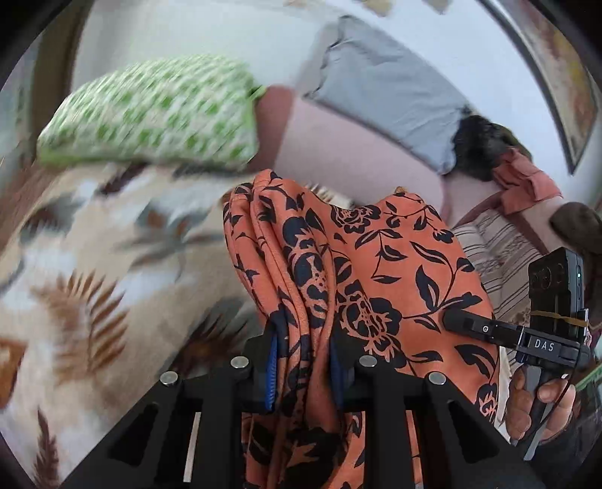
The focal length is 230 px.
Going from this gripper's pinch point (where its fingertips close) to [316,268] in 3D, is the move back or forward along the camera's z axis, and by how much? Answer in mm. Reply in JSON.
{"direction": "back", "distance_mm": 22}

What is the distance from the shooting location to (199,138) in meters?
0.371

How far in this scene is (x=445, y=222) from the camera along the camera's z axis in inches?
32.02

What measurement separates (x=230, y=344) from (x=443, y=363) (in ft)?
0.723

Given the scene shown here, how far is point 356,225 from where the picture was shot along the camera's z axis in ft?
0.677

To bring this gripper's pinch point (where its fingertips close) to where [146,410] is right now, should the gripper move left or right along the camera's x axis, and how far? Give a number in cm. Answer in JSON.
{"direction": "left", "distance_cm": 4.9}

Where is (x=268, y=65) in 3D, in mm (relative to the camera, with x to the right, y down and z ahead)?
(-110, -671, 584)

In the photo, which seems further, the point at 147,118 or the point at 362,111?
the point at 362,111

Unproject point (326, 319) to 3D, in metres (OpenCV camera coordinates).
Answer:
(0.012, 0.027, 0.100)

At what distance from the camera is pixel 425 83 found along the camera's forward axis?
21.76 inches

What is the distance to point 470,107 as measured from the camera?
60.3 cm

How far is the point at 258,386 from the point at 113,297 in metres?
0.250

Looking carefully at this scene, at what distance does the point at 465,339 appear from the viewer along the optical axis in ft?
0.477

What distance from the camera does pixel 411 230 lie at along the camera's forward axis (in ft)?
0.688

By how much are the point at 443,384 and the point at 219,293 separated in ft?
0.904

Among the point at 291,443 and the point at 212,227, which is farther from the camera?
the point at 212,227

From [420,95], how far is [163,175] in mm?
835

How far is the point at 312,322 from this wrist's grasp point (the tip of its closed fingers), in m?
0.033

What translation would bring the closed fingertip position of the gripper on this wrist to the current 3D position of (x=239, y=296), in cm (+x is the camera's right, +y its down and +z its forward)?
(-8.0, 1.5, 16.8)

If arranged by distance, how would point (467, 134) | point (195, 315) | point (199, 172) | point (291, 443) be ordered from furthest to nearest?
point (467, 134) > point (199, 172) > point (195, 315) > point (291, 443)

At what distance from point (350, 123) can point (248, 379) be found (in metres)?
0.725

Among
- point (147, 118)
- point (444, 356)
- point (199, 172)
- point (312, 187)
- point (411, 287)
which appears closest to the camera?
point (444, 356)

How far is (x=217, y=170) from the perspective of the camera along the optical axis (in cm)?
45.4

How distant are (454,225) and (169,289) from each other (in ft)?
3.281

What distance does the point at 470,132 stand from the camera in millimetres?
670

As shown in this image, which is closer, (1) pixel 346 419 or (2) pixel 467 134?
(1) pixel 346 419

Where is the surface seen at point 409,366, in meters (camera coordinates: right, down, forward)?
(0.077, 0.076, 0.136)
